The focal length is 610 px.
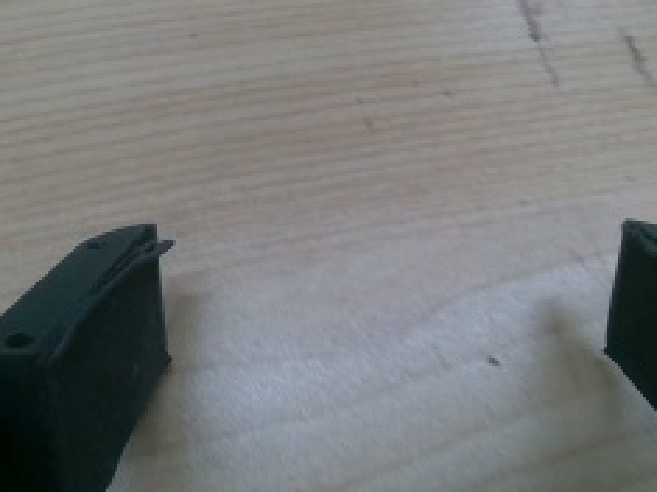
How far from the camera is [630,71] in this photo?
0.435 ft

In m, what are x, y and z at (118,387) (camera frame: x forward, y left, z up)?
(0.076, 0.026, -0.018)

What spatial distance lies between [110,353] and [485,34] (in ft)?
0.348

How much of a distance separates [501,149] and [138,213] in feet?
0.240

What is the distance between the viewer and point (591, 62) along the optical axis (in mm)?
133

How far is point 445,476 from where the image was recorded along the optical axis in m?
0.098

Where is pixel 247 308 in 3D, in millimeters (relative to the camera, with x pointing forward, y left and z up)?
(108, 14, -11)

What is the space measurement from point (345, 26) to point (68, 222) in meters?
0.072

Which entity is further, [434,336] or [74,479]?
[434,336]

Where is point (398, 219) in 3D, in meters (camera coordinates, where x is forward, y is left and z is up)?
(0.116, -0.013, 0.005)

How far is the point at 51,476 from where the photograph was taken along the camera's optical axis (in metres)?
0.064

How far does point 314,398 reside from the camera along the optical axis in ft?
0.337

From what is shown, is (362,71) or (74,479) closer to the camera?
(74,479)

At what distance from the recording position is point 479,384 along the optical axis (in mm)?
104

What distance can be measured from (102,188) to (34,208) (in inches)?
0.51

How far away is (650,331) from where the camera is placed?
0.275 feet

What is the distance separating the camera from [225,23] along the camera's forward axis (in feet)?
0.440

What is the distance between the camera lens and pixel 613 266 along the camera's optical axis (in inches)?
4.48

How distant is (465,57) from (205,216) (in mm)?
67

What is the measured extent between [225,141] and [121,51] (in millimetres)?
33
